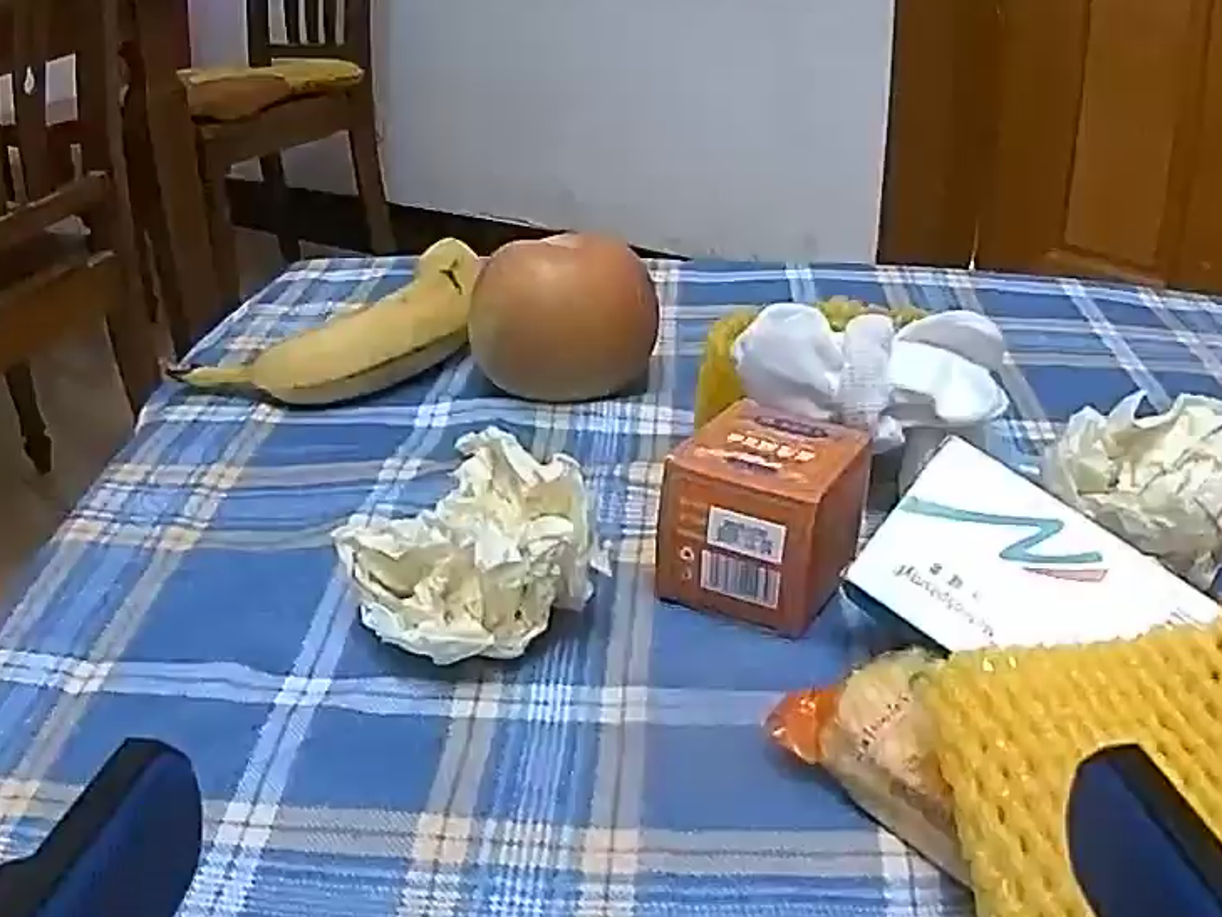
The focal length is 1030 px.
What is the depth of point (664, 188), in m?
1.71
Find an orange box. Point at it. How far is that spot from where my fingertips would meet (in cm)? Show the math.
Where the fingertips would meet: pixel (640, 719), depth ≈ 13.1 cm
Orange box: pixel (760, 488), depth ≈ 25.8 cm
Ahead = object depth - fingertip depth = 25.8 - 13.1 = 12.7 cm
Right of the fingertips ≈ 3.0 cm
Down from the fingertips ≈ -2.5 cm
Straight-line distance = √(ahead² + right² + down²) = √(12.7² + 3.0² + (-2.5)²) = 13.3 cm
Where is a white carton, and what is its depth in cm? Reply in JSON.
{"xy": [974, 557], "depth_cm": 24.3}
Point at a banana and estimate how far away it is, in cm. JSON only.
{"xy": [406, 331], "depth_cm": 39.1}
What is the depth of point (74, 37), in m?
0.92
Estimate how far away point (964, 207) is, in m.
1.56
